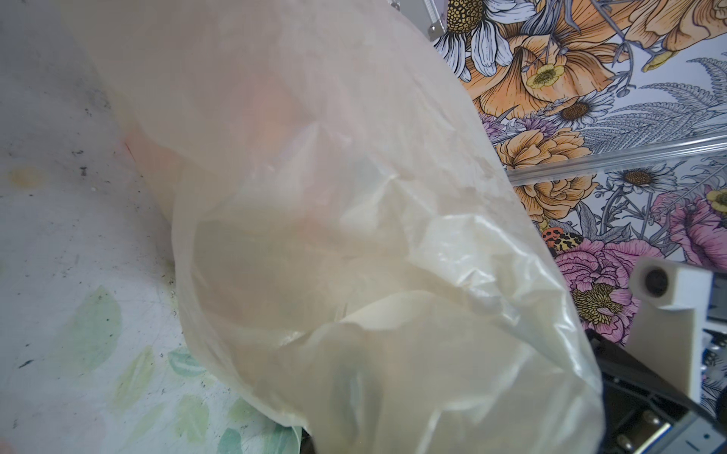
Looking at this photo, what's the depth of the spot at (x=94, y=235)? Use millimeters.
164 millimeters

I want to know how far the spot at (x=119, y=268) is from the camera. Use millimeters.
173 millimeters

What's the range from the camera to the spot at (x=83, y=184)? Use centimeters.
16.3 centimeters

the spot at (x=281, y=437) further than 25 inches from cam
no

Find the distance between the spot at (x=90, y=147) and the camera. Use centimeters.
16.7 centimeters

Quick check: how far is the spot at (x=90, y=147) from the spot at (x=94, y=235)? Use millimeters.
54 millimeters

